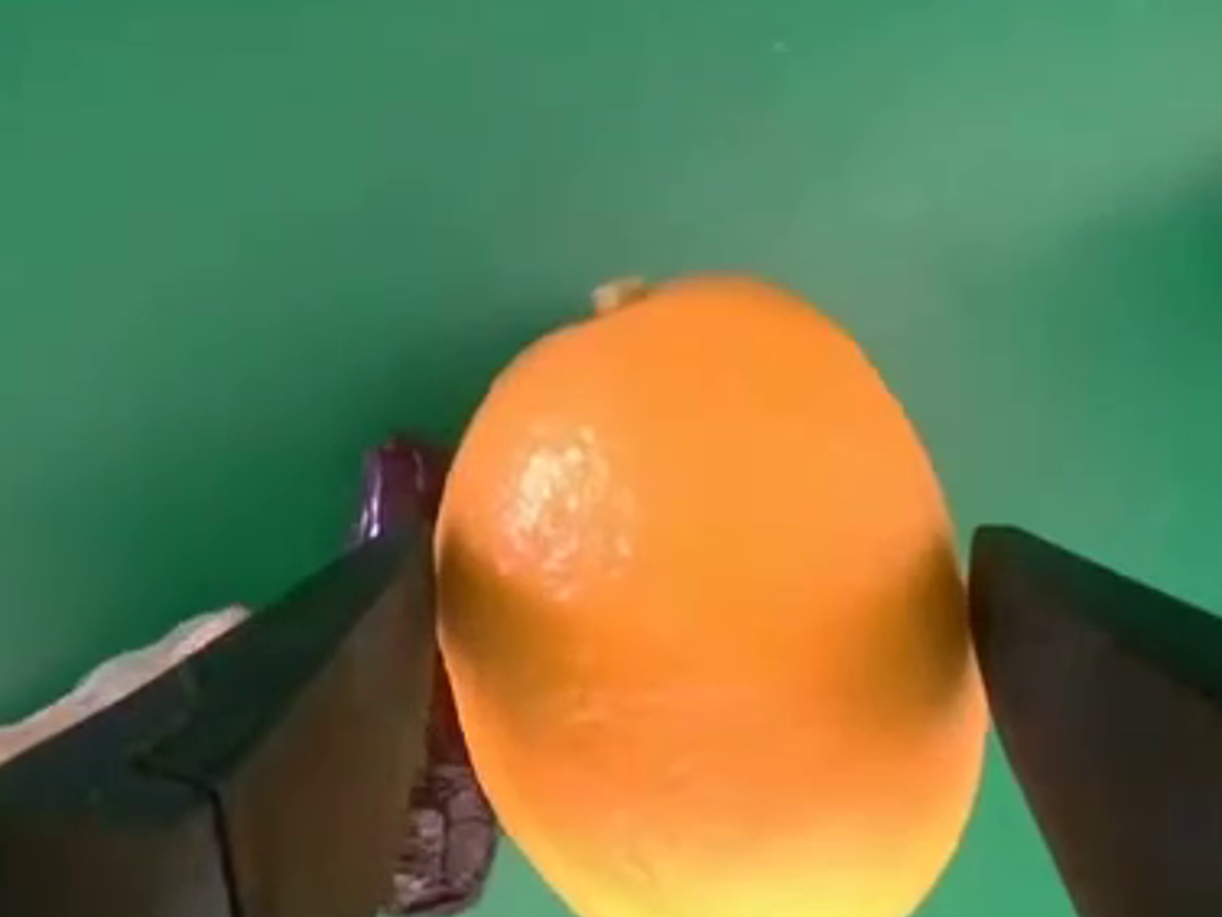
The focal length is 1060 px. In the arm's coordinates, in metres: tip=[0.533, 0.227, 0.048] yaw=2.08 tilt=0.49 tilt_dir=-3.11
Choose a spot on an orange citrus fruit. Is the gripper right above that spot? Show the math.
Orange citrus fruit: at (713, 606)
Spot straight below the gripper: (704, 563)
Error right in the picture ≈ -0.005 m
Error up in the picture ≈ -0.002 m
Picture right, in the arm's axes = (cos(yaw), sin(yaw)) = (cos(2.08), sin(2.08)) = (-0.487, 0.873)
Picture up, in the arm's axes = (-sin(yaw), cos(yaw)) = (-0.873, -0.487)
Move = error right × picture right + error up × picture up = -0.005 × (-0.487, 0.873) + (-0.002) × (-0.873, -0.487) = (0.004, -0.003) m
Goal = tip + move = (0.533, 0.227) + (0.004, -0.003) = (0.537, 0.224) m
Distance to move = √(0.004² + (-0.003)²) = 0.005 m
Lined up (within 0.02 m)? 0.005 < 0.02, so yes
